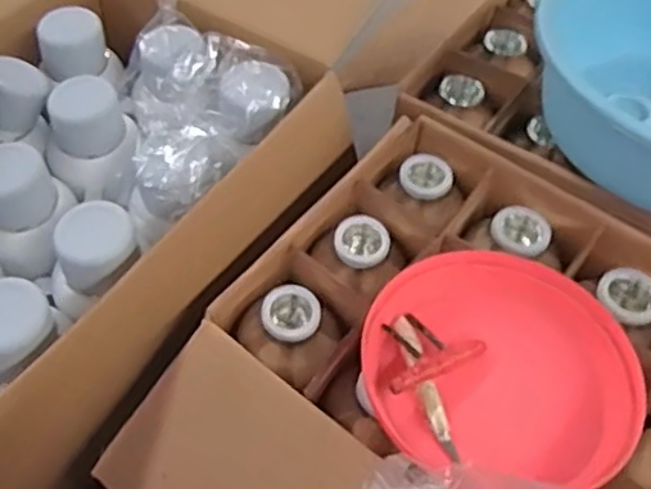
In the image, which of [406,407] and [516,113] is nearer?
[406,407]

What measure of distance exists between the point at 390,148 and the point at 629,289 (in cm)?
28.6

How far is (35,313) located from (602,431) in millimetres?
517

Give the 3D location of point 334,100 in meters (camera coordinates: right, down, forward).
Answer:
(0.008, -0.170, 0.871)

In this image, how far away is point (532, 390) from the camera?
2.342 feet

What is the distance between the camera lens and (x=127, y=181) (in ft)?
2.71

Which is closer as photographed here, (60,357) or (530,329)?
(60,357)

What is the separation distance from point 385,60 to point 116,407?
0.56m

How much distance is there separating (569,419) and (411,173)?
0.987 ft

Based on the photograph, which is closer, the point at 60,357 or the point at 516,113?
the point at 60,357

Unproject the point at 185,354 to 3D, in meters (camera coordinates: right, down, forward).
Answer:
(-0.137, 0.106, 0.716)

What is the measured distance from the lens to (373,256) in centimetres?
79.6

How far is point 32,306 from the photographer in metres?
0.69

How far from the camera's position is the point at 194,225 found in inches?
29.08

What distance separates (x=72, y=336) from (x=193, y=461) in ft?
0.52

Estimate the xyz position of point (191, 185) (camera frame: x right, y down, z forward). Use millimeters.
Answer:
(-142, -62, 764)

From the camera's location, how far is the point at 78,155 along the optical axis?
85.9 centimetres

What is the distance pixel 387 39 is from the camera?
102.9 cm

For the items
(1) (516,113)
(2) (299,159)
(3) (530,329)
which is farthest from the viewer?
(1) (516,113)

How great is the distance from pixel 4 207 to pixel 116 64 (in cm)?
26.9

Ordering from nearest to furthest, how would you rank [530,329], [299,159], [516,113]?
1. [530,329]
2. [299,159]
3. [516,113]

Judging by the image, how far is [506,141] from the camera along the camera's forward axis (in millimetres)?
904

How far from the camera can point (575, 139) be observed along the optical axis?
853mm
